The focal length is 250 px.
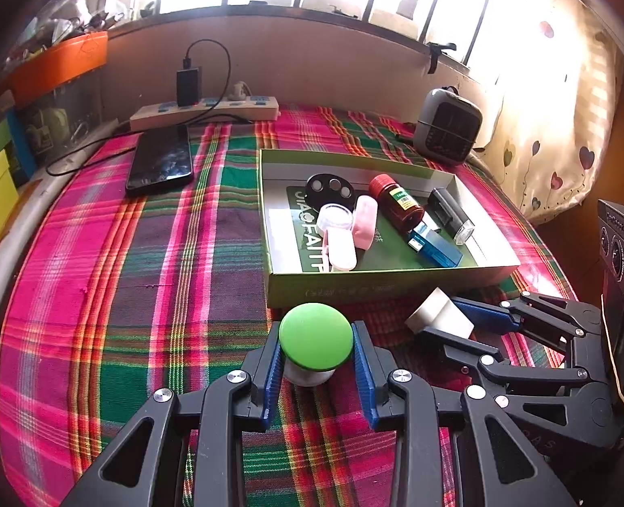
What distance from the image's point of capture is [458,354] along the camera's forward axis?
11.0cm

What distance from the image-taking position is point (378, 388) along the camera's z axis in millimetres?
70

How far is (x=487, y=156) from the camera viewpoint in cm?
52.6

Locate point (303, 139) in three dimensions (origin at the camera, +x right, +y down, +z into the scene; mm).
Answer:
(-12, -161, 327)

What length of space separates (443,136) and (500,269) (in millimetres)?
284

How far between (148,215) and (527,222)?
0.579m

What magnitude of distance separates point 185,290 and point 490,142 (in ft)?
2.397

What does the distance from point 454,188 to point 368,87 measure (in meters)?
0.331

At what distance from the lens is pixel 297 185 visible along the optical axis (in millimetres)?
242

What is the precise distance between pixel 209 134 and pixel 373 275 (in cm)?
30.5

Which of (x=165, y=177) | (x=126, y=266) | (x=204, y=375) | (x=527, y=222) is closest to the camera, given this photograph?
(x=204, y=375)

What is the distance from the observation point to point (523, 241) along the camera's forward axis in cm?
28.9

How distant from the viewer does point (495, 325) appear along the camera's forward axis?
0.128 m

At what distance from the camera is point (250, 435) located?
10.2 cm

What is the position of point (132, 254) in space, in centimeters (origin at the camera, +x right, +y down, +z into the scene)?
(-14.1, -0.1, 15.9)

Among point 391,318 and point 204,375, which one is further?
point 391,318

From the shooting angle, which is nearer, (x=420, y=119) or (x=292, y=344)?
(x=292, y=344)

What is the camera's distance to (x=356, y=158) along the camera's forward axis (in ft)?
0.789

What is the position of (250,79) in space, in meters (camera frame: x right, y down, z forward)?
(-0.123, -0.344, 0.395)

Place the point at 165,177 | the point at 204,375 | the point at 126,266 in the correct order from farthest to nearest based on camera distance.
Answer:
the point at 165,177 → the point at 126,266 → the point at 204,375

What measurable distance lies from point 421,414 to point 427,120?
430 mm

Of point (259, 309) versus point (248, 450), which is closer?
point (248, 450)

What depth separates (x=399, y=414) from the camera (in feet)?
0.203
